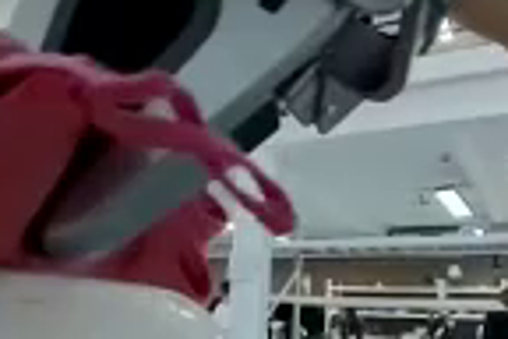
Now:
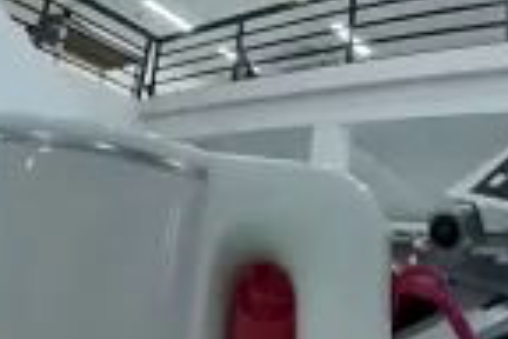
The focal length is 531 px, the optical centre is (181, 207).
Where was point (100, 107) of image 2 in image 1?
hidden
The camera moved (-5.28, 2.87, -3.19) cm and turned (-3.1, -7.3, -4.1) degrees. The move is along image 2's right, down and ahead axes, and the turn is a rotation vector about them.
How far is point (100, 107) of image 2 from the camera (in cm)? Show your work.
In image 1: hidden, so can't triangulate
Depth by eye ≈ 594.8 cm
